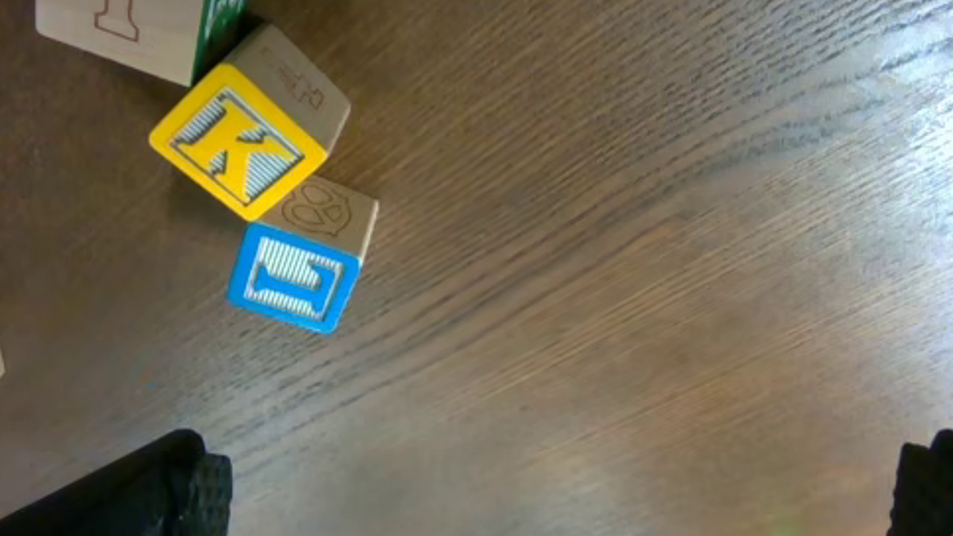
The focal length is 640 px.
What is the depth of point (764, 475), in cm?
28.5
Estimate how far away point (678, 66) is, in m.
0.17
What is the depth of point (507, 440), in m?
0.26
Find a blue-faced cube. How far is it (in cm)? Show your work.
Pixel: (304, 249)
Edges: (281, 318), (326, 181)
Span in the image = √((326 − 281)² + (318 − 181)²) = 144 px
Physical span ≈ 4.0 cm
Distance = focal length × physical span / span in the image = 640 × 4.0 / 144 = 17.8 cm
